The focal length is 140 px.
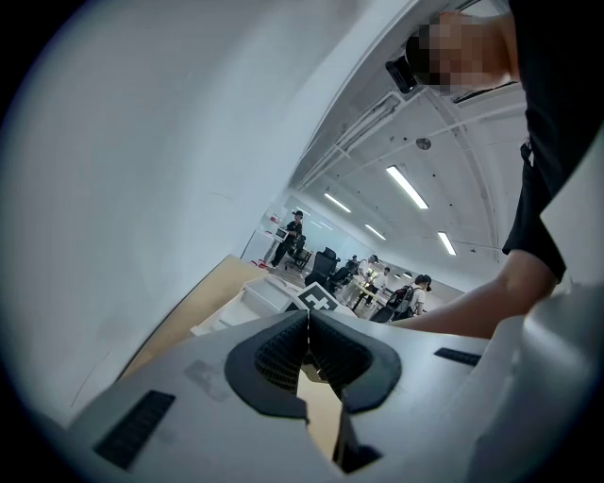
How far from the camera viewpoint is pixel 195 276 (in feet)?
1.21

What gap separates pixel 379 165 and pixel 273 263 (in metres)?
3.75

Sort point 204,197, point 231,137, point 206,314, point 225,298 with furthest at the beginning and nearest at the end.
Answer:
1. point 225,298
2. point 206,314
3. point 204,197
4. point 231,137

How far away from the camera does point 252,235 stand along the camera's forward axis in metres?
1.89

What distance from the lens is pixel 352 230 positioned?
17.012 ft

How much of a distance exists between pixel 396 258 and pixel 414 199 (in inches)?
126.56

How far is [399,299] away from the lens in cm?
170.5

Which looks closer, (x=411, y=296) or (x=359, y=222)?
(x=411, y=296)

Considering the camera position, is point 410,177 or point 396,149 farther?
point 410,177

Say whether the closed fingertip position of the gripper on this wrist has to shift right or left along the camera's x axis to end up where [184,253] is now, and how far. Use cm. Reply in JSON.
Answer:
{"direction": "left", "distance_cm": 25.2}

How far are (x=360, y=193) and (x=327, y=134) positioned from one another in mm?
2843

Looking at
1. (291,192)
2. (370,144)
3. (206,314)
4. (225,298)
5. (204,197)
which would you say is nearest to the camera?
(204,197)

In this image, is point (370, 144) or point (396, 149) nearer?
point (396, 149)

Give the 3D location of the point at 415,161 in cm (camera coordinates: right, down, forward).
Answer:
(229.0, -163.1, 227.8)

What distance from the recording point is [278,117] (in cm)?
29.9

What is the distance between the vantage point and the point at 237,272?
2.195 feet

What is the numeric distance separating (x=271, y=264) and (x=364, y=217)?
12.481ft

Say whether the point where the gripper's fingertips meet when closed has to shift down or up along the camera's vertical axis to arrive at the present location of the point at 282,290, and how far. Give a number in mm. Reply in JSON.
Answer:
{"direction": "down", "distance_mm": 146}

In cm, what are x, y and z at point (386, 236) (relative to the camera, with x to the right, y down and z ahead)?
(325.3, -17.6, 521.8)

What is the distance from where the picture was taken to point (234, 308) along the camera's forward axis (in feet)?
1.26

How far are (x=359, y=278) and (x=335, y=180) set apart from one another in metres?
3.58

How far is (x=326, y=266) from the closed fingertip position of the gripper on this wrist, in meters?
2.52

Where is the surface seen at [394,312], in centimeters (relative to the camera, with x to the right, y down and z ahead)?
(122.8, 98.1, 163.1)

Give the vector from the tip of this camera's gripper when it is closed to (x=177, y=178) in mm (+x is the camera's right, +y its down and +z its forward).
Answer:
(-159, -128, 19)

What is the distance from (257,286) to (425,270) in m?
5.62

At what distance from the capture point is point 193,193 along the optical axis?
0.18 m

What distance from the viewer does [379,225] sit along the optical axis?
17.038ft
